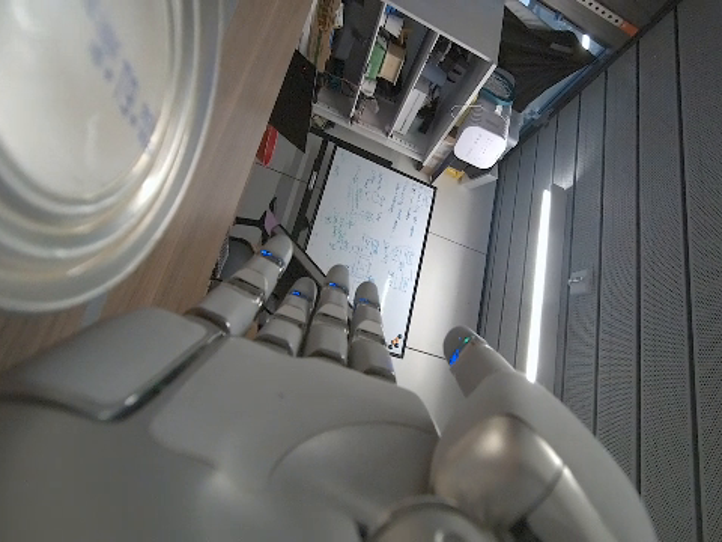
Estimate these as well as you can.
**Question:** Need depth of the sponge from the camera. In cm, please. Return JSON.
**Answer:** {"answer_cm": null}

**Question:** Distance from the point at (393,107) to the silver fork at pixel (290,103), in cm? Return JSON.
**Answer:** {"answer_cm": null}

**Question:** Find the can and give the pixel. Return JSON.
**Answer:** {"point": [45, 137]}

